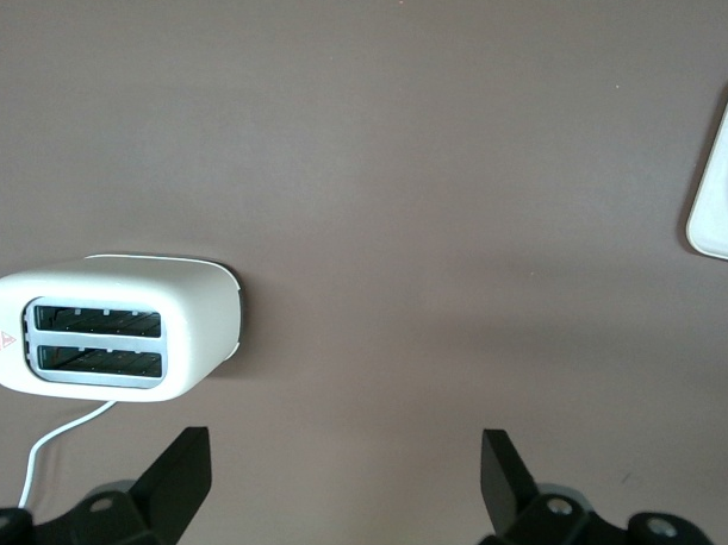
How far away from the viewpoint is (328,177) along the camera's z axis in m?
0.578

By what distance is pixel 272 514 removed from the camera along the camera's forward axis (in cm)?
64.2

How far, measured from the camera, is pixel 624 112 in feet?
1.799

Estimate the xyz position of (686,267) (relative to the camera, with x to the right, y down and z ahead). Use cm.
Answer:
(40.6, -0.7, 56.7)

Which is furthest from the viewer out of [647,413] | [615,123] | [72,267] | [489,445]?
[647,413]

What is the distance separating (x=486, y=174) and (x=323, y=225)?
0.212 meters

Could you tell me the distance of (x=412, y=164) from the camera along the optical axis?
570 millimetres

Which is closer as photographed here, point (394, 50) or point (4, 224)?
point (394, 50)

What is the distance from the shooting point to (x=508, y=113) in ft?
1.824

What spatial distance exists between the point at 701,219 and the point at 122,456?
2.700 ft

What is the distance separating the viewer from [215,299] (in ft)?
1.684

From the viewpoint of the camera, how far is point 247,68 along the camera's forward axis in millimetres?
566

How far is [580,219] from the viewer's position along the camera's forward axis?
0.567 meters

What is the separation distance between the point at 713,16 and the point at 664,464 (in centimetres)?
56.1

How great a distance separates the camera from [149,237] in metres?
0.600

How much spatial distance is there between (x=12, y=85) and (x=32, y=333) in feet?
1.112

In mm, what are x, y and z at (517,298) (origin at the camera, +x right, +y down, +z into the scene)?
(196, 33, 584)

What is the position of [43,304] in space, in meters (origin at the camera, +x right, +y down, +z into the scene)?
(-0.309, 0.031, 0.448)

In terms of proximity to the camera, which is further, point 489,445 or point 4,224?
point 4,224

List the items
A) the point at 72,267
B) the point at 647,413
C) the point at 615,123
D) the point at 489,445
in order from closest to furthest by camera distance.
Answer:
the point at 489,445, the point at 72,267, the point at 615,123, the point at 647,413

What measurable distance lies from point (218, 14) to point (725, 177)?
640mm

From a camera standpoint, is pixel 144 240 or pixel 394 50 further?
pixel 144 240

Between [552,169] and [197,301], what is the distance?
0.439 m
